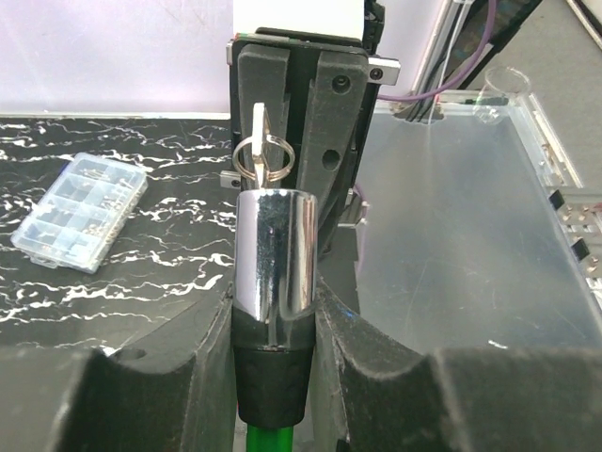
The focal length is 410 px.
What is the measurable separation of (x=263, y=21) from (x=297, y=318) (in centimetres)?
13.7

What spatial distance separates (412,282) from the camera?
0.664 meters

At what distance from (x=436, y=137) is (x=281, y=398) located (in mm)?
843

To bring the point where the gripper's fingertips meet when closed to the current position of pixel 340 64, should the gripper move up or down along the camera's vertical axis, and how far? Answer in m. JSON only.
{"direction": "up", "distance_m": 0.087}

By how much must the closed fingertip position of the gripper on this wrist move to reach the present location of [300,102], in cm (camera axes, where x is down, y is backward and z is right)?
(-7.6, -4.1, 1.0)

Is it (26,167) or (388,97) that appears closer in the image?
(26,167)

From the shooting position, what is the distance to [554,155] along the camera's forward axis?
854 mm

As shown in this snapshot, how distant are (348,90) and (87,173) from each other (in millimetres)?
647

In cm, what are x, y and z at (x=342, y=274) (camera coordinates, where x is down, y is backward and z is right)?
(7.8, -66.0, 6.7)

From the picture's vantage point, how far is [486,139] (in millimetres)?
872

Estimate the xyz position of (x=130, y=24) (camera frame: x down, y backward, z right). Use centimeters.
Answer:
(-36.7, -72.2, -31.1)

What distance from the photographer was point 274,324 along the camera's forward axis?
4.00 inches

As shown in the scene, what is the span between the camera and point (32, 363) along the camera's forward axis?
32 millimetres

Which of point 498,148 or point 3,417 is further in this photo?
point 498,148

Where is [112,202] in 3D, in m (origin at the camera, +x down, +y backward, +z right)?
(-0.039, -0.668, -0.318)

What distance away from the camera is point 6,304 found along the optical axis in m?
0.581

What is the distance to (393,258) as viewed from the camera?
68.6 centimetres

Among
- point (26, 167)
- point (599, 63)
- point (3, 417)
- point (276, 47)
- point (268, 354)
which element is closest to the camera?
point (3, 417)

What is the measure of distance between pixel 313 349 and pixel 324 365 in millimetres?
22

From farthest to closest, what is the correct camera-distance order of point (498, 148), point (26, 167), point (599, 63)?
1. point (599, 63)
2. point (498, 148)
3. point (26, 167)

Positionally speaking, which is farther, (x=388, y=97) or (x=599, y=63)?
(x=599, y=63)

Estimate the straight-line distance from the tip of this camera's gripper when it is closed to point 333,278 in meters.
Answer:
0.515

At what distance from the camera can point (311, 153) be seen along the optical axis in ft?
0.596

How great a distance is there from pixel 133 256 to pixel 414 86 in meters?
0.659

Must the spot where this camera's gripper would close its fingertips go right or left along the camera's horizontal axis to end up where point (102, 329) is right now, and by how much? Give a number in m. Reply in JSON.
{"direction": "left", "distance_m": 0.279}

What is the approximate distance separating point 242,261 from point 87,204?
655 millimetres

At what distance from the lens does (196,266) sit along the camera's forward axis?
2.119ft
